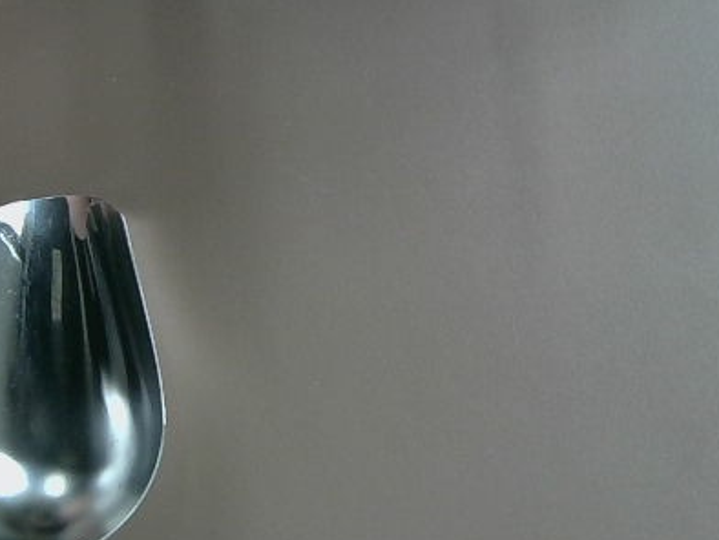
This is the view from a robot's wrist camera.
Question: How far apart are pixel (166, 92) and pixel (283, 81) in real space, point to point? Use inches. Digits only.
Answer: 2.0

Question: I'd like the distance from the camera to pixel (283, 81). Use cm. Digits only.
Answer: 36.7

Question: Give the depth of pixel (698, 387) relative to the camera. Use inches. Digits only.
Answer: 14.6

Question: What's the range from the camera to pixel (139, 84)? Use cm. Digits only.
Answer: 36.4

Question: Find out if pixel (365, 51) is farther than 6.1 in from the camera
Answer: Yes.

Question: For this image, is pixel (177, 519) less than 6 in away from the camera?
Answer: No.

